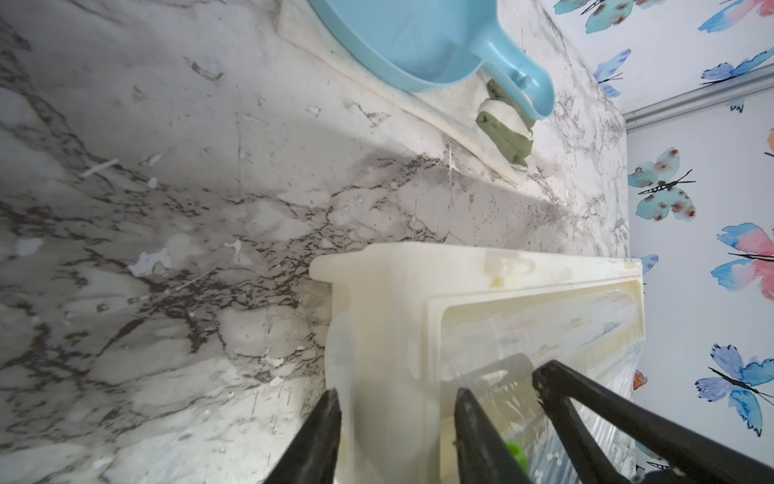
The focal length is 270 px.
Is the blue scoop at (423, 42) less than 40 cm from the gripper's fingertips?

Yep.

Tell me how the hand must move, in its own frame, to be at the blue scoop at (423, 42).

Right by 2.3 cm / up by 12.1 cm / forward by 16.1 cm.

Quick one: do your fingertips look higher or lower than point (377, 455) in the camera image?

Higher.

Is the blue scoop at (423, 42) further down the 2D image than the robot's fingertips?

Nope.

